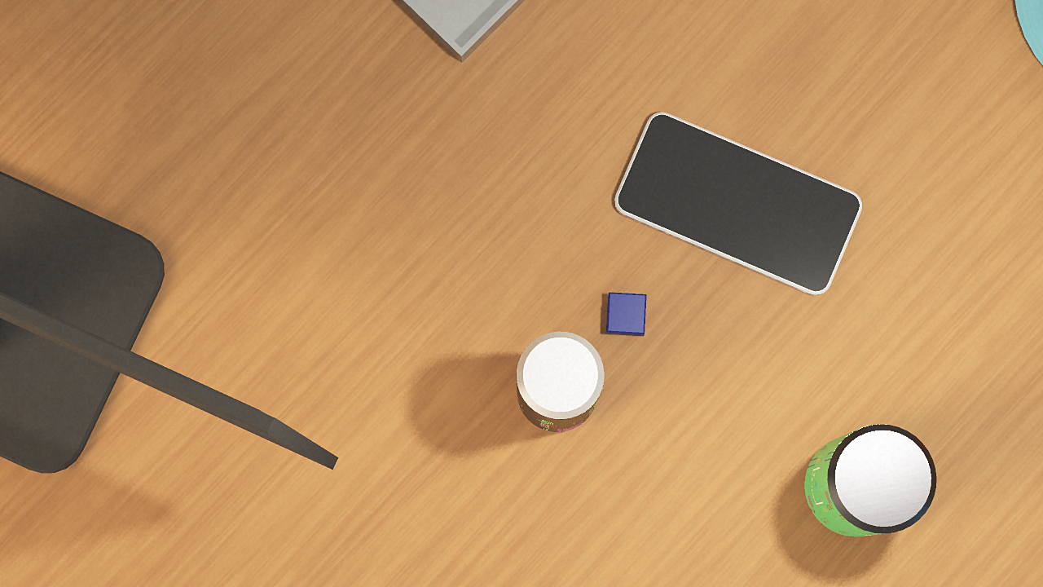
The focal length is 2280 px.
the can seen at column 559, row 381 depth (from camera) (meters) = 1.37
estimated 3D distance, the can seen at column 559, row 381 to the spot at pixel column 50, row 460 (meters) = 0.35
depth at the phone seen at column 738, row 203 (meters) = 1.51
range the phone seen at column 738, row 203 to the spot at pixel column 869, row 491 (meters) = 0.23
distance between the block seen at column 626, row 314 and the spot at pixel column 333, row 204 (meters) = 0.21
